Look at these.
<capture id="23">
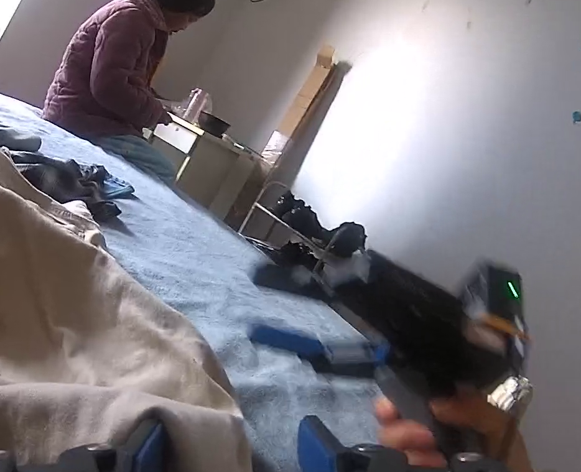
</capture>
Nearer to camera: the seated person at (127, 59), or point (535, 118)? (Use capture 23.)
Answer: Of point (535, 118) and the seated person at (127, 59), the one nearer the lens is the seated person at (127, 59).
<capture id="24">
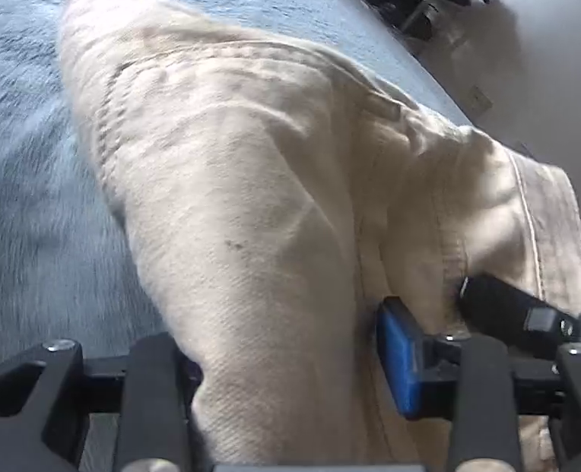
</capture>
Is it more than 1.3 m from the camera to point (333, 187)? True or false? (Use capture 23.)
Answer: true
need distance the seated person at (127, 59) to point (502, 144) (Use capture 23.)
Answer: distance from the seated person at (127, 59) to point (502, 144) is roughly 1.47 m
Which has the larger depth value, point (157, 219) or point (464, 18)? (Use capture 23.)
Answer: Between point (157, 219) and point (464, 18), the object deeper in the scene is point (464, 18).
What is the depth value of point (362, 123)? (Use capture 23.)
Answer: The camera is separated from point (362, 123) by 2.13 m.
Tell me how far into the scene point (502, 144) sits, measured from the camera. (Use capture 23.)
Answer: The camera sees point (502, 144) at a depth of 1.80 m.
